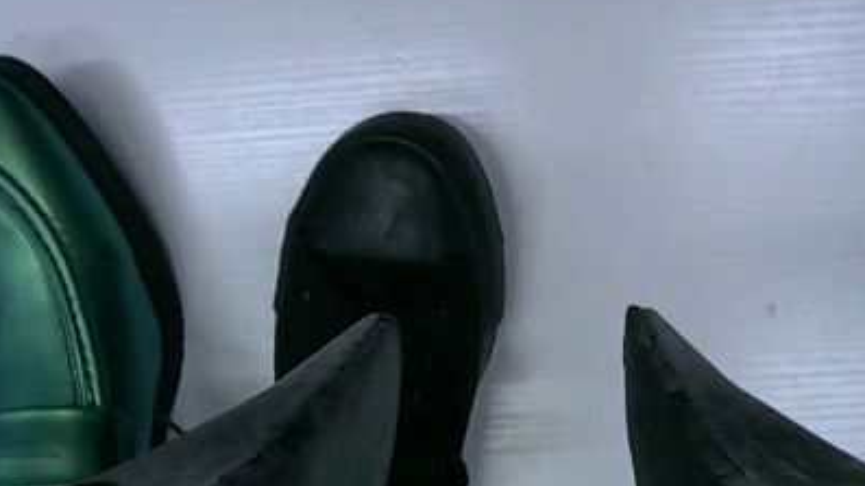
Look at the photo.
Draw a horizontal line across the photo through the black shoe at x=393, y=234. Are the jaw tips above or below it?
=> below
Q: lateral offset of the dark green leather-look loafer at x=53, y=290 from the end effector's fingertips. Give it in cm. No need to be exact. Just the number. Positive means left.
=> 18
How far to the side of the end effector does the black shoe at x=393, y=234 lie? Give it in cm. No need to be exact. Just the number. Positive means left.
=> 5
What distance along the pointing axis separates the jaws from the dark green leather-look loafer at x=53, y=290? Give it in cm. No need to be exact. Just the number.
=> 11
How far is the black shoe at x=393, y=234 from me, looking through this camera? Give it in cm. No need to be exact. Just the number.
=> 31
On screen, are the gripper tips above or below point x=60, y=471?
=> above
